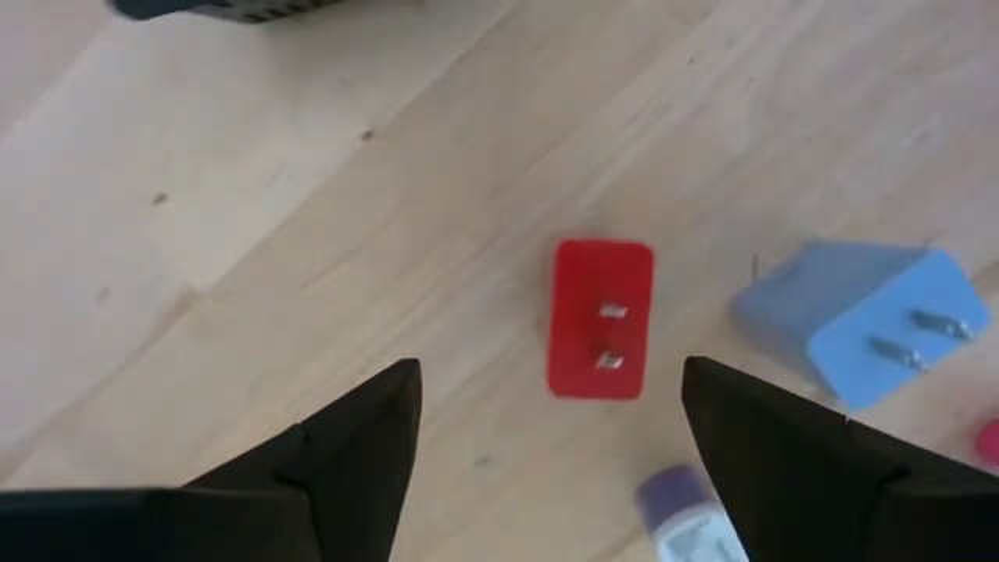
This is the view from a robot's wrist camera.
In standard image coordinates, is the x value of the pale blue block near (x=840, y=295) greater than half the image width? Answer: yes
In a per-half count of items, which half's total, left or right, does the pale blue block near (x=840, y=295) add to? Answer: right
